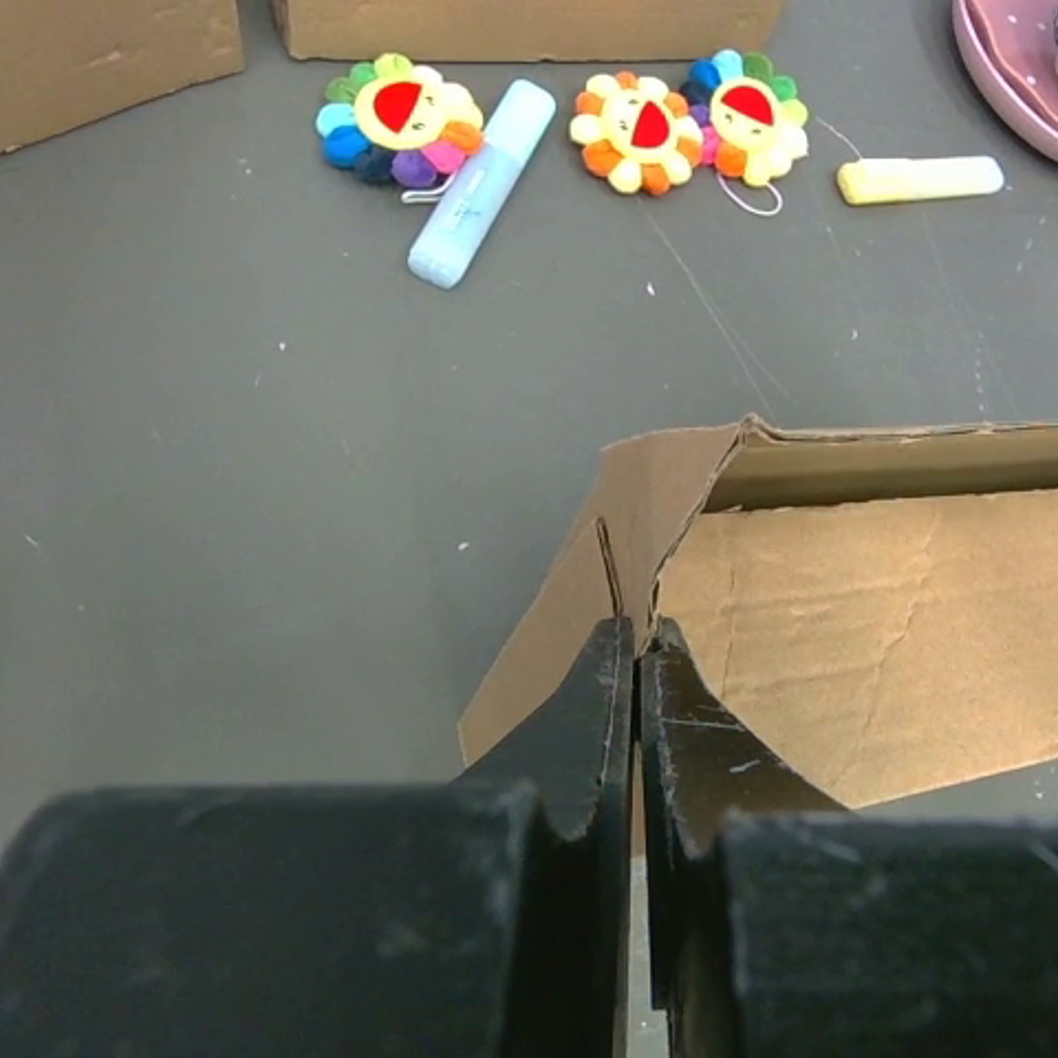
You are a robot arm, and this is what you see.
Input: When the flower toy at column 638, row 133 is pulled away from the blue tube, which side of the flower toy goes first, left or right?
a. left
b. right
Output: b. right
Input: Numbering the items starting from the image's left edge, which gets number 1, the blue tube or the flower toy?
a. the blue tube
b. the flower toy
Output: a. the blue tube
